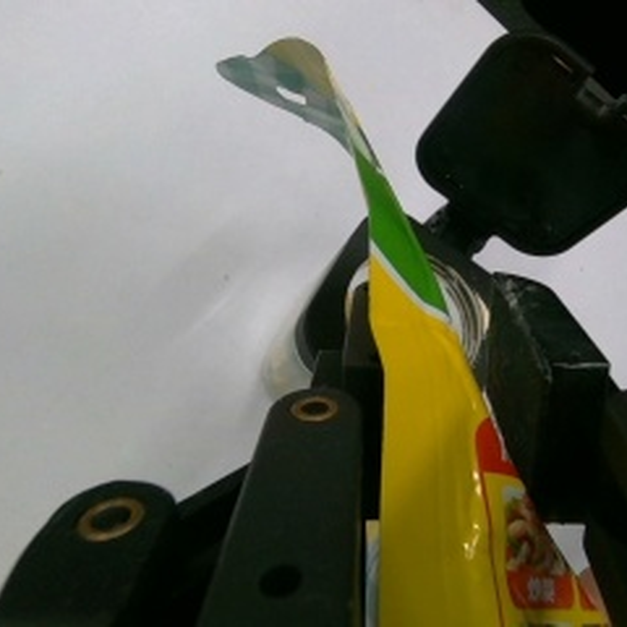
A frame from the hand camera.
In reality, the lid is 7.2cm wide.
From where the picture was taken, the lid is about 19.7cm away.
